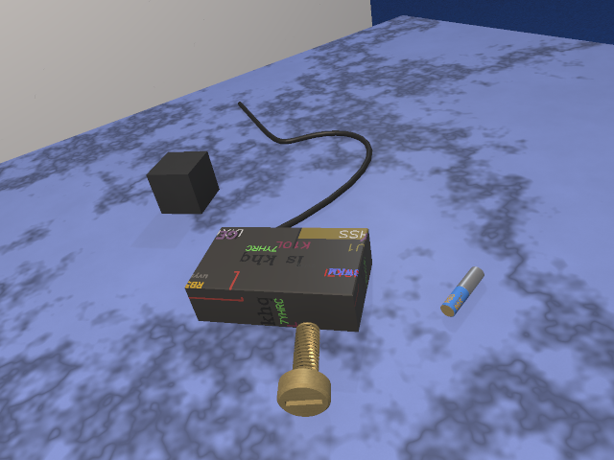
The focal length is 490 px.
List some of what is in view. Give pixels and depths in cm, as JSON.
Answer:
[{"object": "bolt", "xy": [304, 381], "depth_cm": 26.8}, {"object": "block", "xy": [183, 182], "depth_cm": 46.5}, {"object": "battery", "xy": [461, 291], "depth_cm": 33.0}]

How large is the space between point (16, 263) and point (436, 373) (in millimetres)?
396

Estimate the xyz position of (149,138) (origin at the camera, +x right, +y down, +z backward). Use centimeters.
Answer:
(-21.1, -12.3, -66.3)

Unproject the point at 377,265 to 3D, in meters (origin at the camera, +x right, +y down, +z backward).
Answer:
(0.054, 0.028, -0.380)

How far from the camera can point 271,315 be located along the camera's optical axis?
1.114ft

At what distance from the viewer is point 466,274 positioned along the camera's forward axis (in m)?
0.343

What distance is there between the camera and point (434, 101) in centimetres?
60.9

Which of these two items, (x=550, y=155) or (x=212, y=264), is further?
(x=550, y=155)

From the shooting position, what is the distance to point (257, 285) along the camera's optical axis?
1.087 ft

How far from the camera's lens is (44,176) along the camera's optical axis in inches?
24.31

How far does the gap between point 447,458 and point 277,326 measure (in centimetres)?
14.0

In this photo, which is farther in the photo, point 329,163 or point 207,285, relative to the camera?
point 329,163

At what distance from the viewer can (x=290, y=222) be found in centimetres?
43.7

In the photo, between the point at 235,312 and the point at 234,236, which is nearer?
the point at 235,312

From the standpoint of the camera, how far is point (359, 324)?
13.03 inches

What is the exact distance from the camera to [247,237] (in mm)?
378

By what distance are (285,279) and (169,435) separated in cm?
11.7

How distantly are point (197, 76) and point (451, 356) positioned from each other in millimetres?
747
